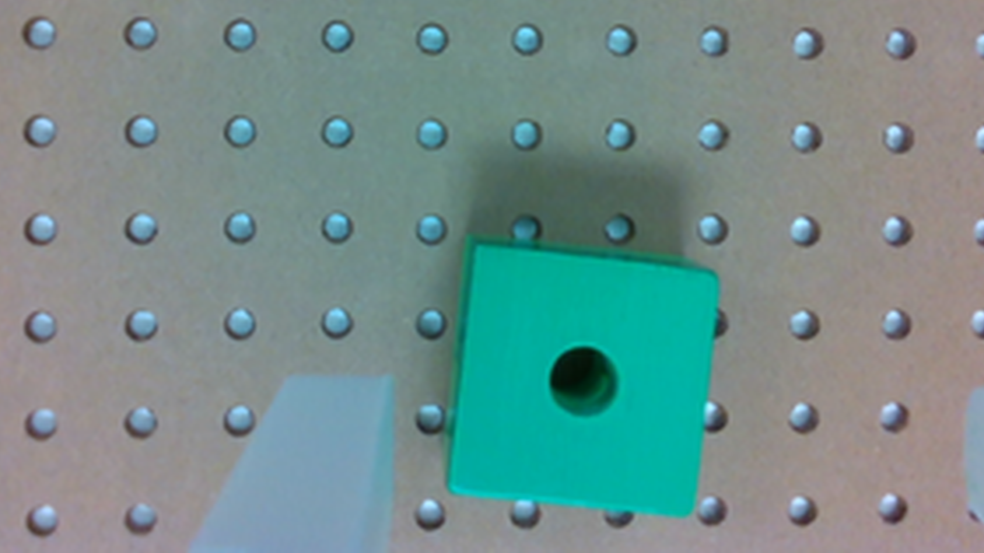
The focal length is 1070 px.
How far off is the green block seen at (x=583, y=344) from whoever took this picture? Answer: 257 millimeters.
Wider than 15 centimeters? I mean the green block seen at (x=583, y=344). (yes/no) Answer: No.
